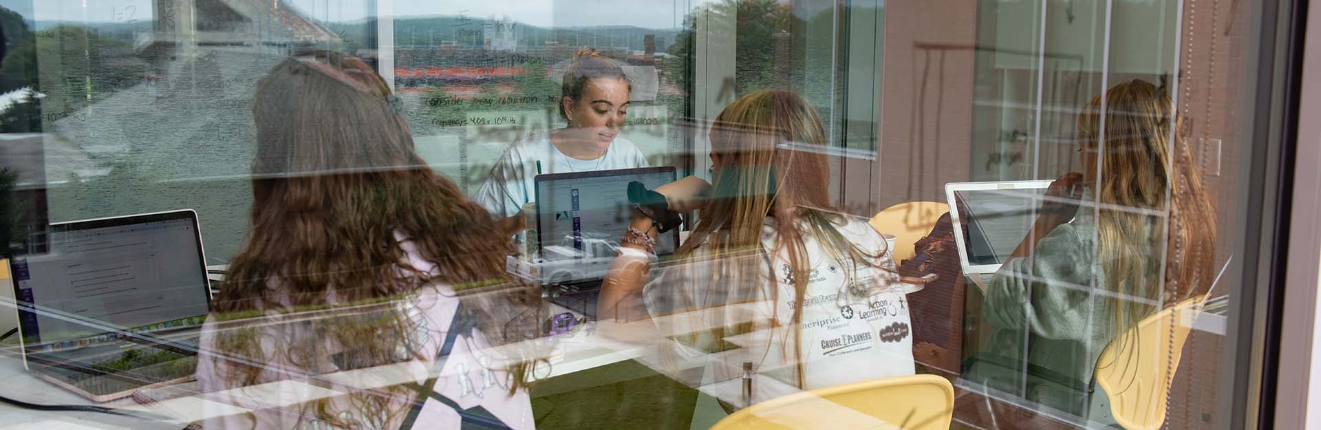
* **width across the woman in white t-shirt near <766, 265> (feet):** 1.8
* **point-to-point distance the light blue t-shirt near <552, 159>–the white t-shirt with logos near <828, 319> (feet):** 4.1
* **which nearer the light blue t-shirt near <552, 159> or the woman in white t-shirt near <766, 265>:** woman in white t-shirt
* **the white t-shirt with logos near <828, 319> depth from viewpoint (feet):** 7.3
